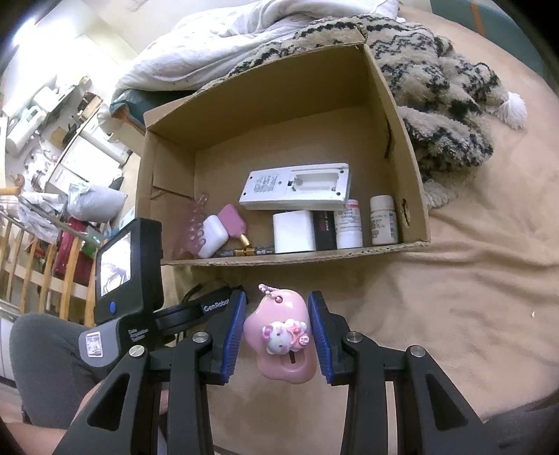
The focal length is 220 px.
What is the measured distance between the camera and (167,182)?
263 millimetres

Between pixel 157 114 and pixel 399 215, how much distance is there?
0.337 meters

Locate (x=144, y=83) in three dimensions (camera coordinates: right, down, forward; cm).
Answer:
(-35.4, -42.0, 36.6)

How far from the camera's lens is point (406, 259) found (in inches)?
7.10

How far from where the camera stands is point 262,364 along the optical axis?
0.332 feet

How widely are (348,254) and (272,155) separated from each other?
0.185 m

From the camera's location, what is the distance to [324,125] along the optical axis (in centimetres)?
23.3

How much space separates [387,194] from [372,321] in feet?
0.421

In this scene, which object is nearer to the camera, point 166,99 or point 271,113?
point 271,113

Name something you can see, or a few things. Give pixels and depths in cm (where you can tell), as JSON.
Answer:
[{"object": "white remote", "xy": [297, 189], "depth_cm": 20.9}, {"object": "open brown cardboard box", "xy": [395, 147], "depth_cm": 14.5}, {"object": "tan blanket-covered bed", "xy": [472, 280]}, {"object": "pink cat-figure keychain", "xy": [281, 336], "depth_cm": 9.5}]

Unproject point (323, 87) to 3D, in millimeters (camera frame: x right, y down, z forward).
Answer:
(50, -170, 187)

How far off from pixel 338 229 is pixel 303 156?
0.103 metres

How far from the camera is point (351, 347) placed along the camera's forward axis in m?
0.070

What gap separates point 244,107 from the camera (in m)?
0.220

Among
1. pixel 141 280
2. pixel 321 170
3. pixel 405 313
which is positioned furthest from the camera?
pixel 321 170

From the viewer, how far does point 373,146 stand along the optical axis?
8.24 inches

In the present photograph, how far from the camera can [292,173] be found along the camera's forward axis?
0.716 feet

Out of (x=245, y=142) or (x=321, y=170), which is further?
(x=245, y=142)
